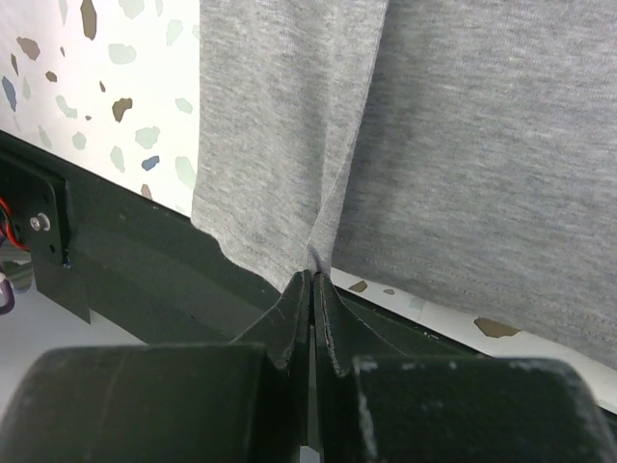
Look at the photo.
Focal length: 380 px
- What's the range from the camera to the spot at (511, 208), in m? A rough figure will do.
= 0.14
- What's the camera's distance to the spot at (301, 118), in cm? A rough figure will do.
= 16
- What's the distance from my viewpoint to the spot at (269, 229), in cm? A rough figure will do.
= 19
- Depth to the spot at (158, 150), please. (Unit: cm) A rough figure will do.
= 21
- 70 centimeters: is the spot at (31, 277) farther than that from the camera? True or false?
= False
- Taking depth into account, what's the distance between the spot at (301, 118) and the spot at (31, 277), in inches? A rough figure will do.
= 12
